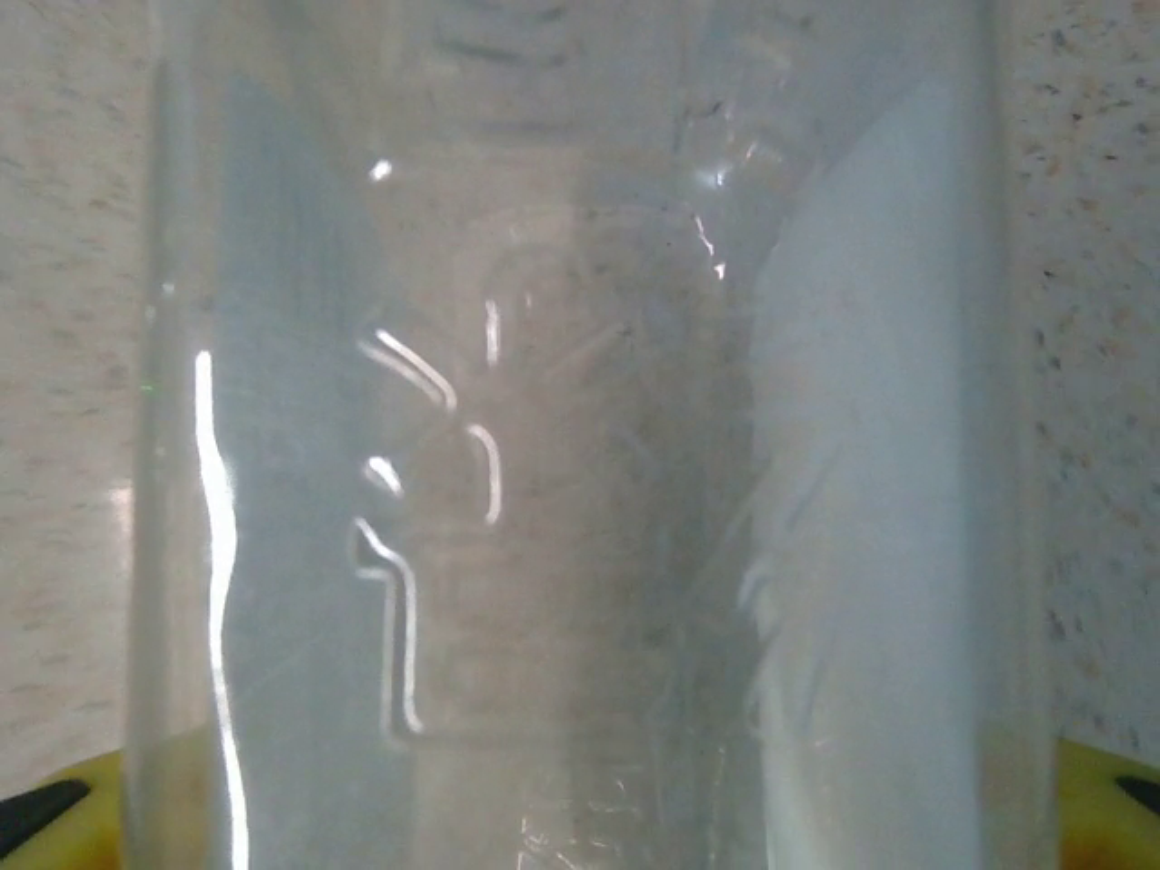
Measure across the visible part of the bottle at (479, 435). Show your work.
Real size ≈ 18.7 cm
Endpoints: (142, 435), (1021, 435)
Size in the image = 1021 − 142 = 879 px
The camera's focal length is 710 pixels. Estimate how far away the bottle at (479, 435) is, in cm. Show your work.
Depth = focal length × real size ÷ size in the image = 710 × 18.7 ÷ 879 = 15.1 cm
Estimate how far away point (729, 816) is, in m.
0.136
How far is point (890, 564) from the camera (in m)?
0.141
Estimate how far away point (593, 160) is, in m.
0.158
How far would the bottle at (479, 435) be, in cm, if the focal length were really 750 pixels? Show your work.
Depth = focal length × real size ÷ size in the image = 750 × 18.7 ÷ 879 = 16.0 cm
